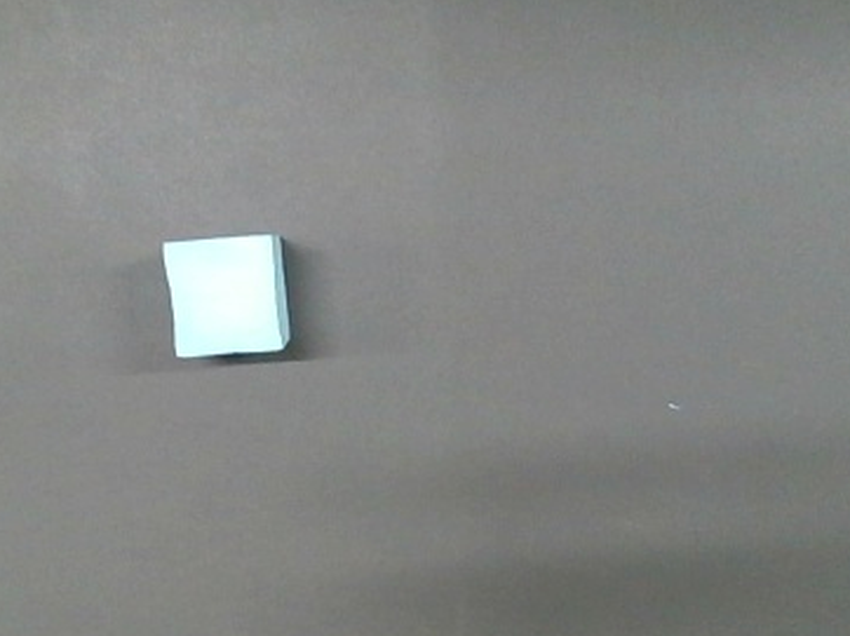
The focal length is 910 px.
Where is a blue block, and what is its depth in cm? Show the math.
Position in the image: (231, 299)
Edges: (223, 237), (232, 358)
Size in the image = √((232 - 223)² + (358 - 237)²) = 121 px
Real size ≈ 6.4 cm
Distance from the camera = focal length × real size / size in the image = 910 × 6.4 / 121 = 48.1 cm
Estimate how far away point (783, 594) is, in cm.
58.0
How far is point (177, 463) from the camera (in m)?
0.558
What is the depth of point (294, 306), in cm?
53.9
